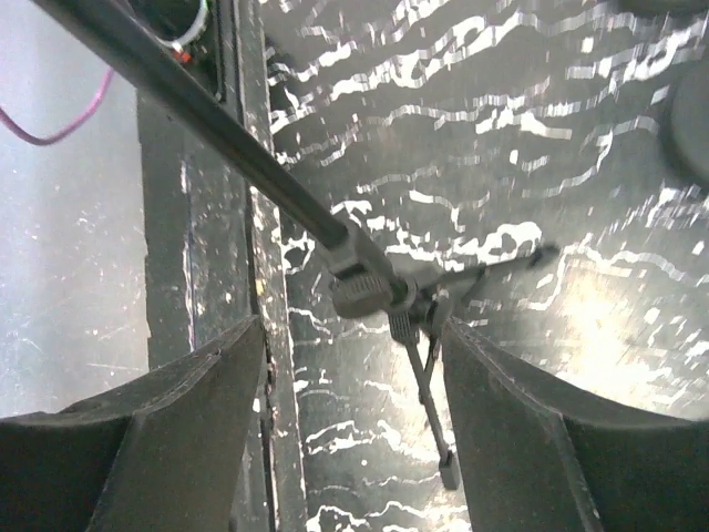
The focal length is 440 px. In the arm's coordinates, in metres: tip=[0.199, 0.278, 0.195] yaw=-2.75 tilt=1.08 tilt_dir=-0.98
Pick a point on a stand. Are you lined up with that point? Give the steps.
Stand: at (417, 302)
Spot straight below the gripper: (399, 334)
Error right in the image ≈ 0.008 m
Error up in the image ≈ 0.015 m
Image right, in the arm's axes = (cos(yaw), sin(yaw)) = (cos(-2.75), sin(-2.75)) = (-0.924, -0.382)
Image up, in the arm's axes = (-sin(yaw), cos(yaw)) = (0.382, -0.924)
Move = error right × image right + error up × image up = 0.008 × (-0.924, -0.382) + 0.015 × (0.382, -0.924) = (-0.002, -0.017) m
Goal = tip + move = (0.199, 0.278) + (-0.002, -0.017) = (0.197, 0.261) m
Length of the move = √((-0.002)² + (-0.017)²) = 0.017 m
Lined up (within 0.02 m)? 0.017 < 0.02, so yes
